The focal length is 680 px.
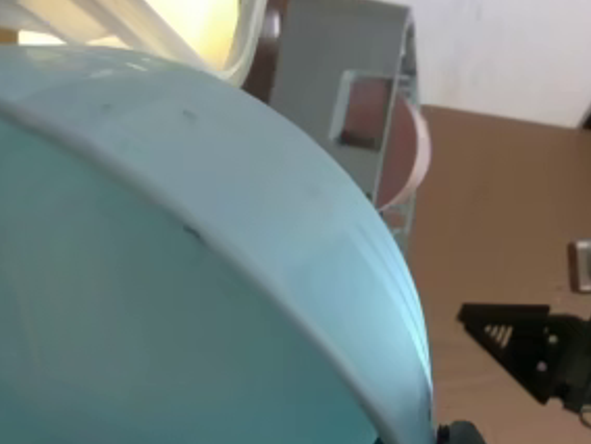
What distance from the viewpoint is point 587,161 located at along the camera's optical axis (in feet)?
3.67

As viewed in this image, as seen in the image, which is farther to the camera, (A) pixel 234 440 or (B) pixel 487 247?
(B) pixel 487 247

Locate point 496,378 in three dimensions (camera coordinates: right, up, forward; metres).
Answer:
(0.336, -0.262, 1.096)

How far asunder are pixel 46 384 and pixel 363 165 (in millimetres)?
404

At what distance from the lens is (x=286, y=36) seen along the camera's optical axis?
1.840 ft

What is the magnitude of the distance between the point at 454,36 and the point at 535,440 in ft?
2.17

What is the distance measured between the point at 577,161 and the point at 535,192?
0.307ft

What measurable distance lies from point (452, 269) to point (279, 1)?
2.324 feet

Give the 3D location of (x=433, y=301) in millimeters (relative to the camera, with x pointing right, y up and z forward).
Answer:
(239, -136, 1142)

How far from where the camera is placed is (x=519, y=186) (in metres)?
1.14

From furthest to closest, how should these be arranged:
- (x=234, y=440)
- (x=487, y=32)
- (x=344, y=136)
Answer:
(x=487, y=32) > (x=344, y=136) > (x=234, y=440)

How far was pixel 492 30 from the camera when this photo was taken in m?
0.89

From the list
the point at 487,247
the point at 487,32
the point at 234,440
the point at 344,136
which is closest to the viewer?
the point at 234,440

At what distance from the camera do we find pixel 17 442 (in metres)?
0.15

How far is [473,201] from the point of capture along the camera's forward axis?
115.3cm

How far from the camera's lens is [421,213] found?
3.837 ft

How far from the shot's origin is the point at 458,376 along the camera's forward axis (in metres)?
1.11

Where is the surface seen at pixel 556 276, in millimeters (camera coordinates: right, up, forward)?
(446, -93, 1103)

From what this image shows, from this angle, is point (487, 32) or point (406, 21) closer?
point (406, 21)

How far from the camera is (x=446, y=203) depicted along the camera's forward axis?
1163 mm

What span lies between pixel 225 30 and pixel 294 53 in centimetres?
17.3

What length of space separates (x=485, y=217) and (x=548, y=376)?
28.24 inches
